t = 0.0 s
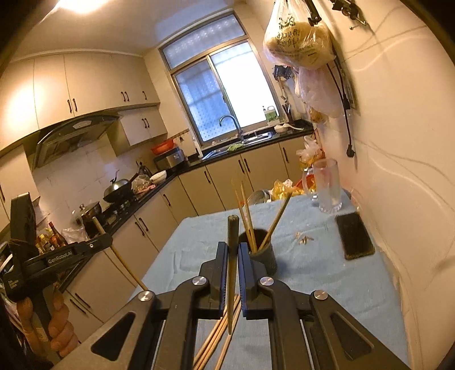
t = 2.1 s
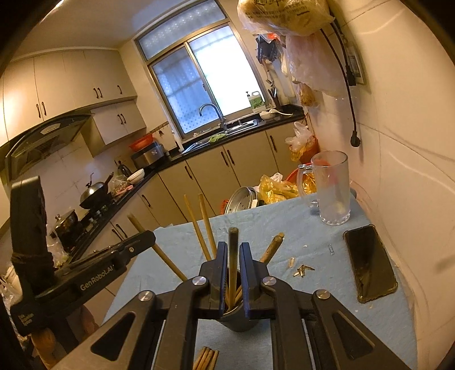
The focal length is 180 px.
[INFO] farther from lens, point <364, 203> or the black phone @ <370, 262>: point <364, 203>
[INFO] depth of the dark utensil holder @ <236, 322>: 0.21 m
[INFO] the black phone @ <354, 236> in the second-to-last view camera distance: 0.35 m
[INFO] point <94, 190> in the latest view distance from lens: 1.08 m
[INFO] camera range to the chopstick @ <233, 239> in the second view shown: 0.12 m
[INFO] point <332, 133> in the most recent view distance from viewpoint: 0.70 m
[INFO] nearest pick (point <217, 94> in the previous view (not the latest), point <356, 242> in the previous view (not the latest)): point <356, 242> in the previous view (not the latest)
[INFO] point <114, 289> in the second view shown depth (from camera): 0.87 m
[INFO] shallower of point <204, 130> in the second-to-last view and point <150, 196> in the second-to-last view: point <150, 196> in the second-to-last view
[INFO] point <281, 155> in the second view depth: 1.34 m
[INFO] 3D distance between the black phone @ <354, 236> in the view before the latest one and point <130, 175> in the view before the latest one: 2.12 m
